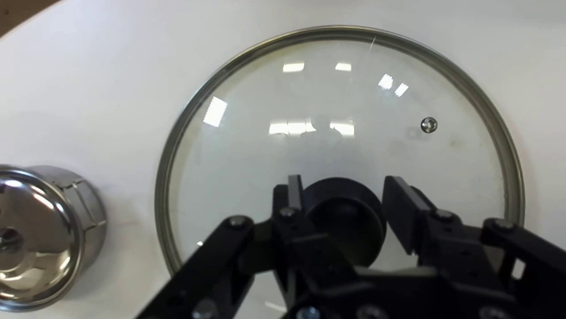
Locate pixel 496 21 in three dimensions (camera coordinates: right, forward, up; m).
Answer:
(0.140, 0.212, 0.091)

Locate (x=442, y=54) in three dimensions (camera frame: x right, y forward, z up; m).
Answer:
(0.106, 0.216, 0.071)

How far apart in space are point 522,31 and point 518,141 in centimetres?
7.2

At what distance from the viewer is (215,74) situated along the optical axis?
0.228 metres

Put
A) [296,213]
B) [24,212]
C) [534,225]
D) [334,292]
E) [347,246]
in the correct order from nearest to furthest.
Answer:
[334,292] < [296,213] < [347,246] < [24,212] < [534,225]

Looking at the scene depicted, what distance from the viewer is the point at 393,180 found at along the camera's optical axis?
0.163 meters

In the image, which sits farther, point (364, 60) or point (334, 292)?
point (364, 60)

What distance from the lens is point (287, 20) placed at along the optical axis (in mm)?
221

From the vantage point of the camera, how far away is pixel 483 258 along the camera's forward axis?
0.095 metres

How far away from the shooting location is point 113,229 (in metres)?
0.247

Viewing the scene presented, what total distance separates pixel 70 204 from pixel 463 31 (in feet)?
0.915

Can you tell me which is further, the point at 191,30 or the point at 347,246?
the point at 191,30

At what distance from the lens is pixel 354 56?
22.0cm

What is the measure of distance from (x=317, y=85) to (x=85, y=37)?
169 mm

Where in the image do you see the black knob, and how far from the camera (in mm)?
(347,222), 177 mm

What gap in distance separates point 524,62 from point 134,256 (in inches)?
12.11

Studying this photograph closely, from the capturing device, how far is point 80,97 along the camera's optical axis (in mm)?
237

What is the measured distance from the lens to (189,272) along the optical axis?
93mm
